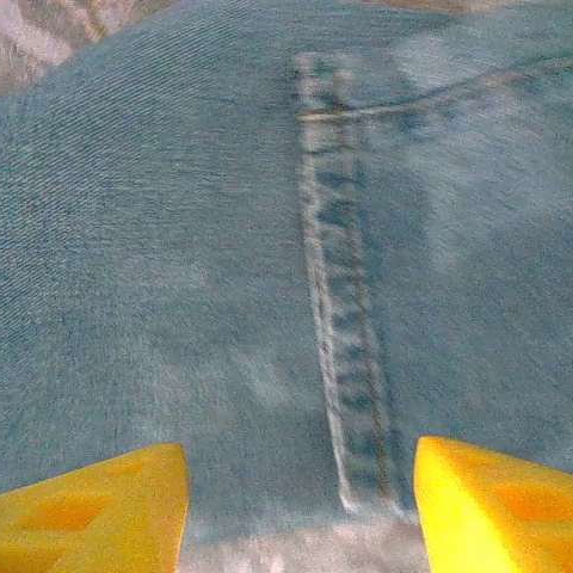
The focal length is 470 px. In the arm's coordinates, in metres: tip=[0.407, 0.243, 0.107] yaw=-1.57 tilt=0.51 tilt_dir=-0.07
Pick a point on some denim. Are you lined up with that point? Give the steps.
Denim: at (290, 239)
Going straight down, the gripper lands at: (292, 393)
Error right in the image ~ 0.000 m
Error up in the image ~ 0.060 m
Image right, in the arm's axes = (cos(yaw), sin(yaw)) = (cos(-1.57), sin(-1.57)) = (0.001, -1.000)
Image up, in the arm's axes = (-sin(yaw), cos(yaw)) = (1.000, 0.001)
Move = error right * image right + error up * image up = 0.000 * (0.001, -1.000) + 0.060 * (1.000, 0.001) = (0.060, 0.000) m
New position = tip + move = (0.407, 0.243) + (0.060, 0.000) = (0.467, 0.243) m
Length of the move = sqrt(0.060**2 + 0.000**2) = 0.060 m
Lined up (within 0.02 m)? 0.060 >= 0.02, so no
